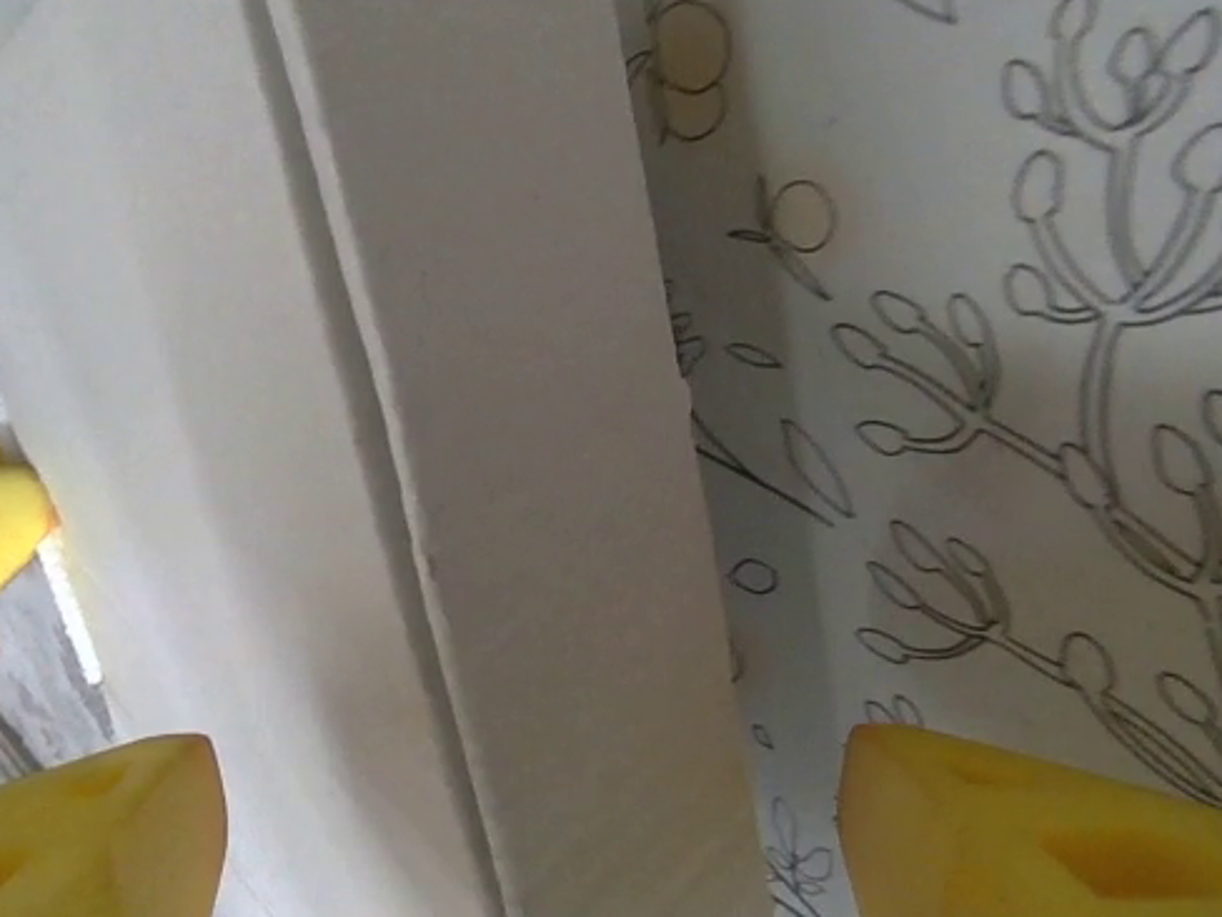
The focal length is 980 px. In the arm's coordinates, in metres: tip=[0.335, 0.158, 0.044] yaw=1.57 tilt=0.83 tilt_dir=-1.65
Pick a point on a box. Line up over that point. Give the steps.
Box: pixel (289, 196)
Going straight down, the gripper lands at: (743, 628)
Gap right in the picture ≈ -0.007 m
Gap up in the picture ≈ 0.056 m
Picture right, in the arm's axes = (cos(yaw), sin(yaw)) = (cos(1.57), sin(1.57)) = (0.001, 1.000)
Picture up, in the arm's axes = (-sin(yaw), cos(yaw)) = (-1.000, 0.001)
Move = gap right * picture right + gap up * picture up = -0.007 * (0.001, 1.000) + 0.056 * (-1.000, 0.001) = (-0.056, -0.007) m
Goal = tip + move = (0.335, 0.158) + (-0.056, -0.007) = (0.279, 0.151) m
Length of the move = sqrt((-0.056)^2 + (-0.007)^2) = 0.056 m
Lined up already (within 0.02 m)? 0.056 >= 0.02, so no
